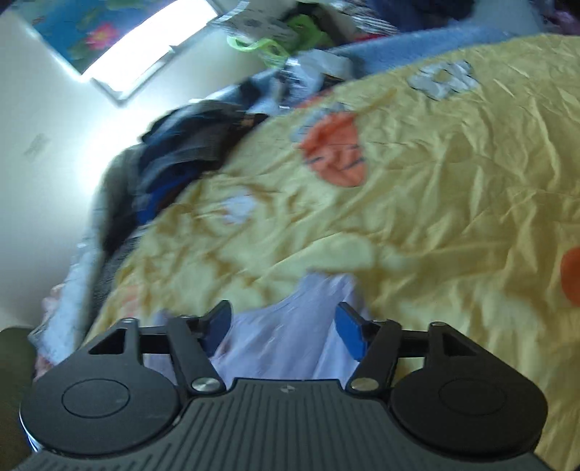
Question: Distance of point x=475, y=92 relative to point x=147, y=39? (Unit: millimeters)
Answer: 2014 mm.

Question: What's the range from the camera to point x=245, y=111? (Unit: millimeters)
Answer: 536 mm.

Question: how far past point x=177, y=328 is point x=475, y=92, depth-wise
(Unit: millimeters)
Answer: 117 mm.

Question: What distance is point x=298, y=355 from the camera at? (Unit: millimeters)
Answer: 170 mm.

Question: So how far is point x=298, y=355 from point x=297, y=329? (Unit: millimeters)
Answer: 19 mm.

Question: Compare point x=300, y=252 with point x=147, y=39: which one is closer to the camera?
Answer: Point x=300, y=252.

Question: From the viewpoint of this shot, is point x=297, y=329 under 300 mm away?
Answer: Yes.

